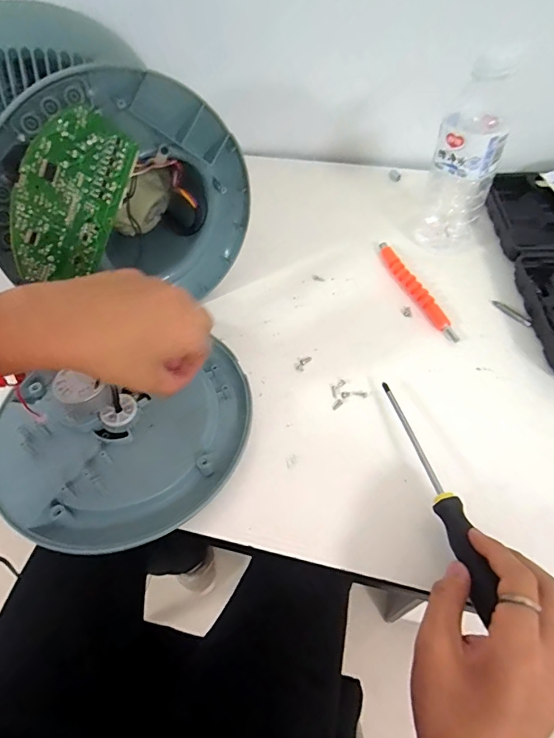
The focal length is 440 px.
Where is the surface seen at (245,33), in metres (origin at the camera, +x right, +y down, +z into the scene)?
(-0.040, -0.429, 0.559)

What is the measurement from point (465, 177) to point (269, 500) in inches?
15.21

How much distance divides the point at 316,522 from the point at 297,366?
0.163m

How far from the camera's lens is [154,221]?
52.7 centimetres

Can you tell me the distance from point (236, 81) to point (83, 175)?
1.237 ft

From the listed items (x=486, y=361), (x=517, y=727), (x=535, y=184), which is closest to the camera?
(x=517, y=727)

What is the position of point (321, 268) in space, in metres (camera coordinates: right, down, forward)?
(0.056, -0.126, 0.548)

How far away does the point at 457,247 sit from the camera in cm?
55.1

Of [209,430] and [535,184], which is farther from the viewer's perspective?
[535,184]

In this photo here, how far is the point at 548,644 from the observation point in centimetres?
24.4

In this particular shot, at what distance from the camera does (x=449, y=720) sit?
0.243m

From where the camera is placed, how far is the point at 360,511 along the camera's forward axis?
37.9cm

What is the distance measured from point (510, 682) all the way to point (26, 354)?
0.327 metres

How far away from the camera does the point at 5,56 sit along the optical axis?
1.338ft

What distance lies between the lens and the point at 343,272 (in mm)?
546

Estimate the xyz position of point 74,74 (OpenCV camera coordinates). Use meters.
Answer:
(-0.156, -0.226, 0.335)

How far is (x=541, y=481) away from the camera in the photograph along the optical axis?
1.276 feet

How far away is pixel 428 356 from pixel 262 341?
17.9cm

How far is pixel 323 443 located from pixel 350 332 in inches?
5.42

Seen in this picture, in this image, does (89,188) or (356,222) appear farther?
(356,222)

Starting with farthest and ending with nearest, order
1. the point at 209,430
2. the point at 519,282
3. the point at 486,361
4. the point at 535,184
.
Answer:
1. the point at 535,184
2. the point at 519,282
3. the point at 486,361
4. the point at 209,430

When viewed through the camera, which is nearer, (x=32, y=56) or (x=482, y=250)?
(x=32, y=56)

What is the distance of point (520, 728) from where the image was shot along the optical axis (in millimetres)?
233
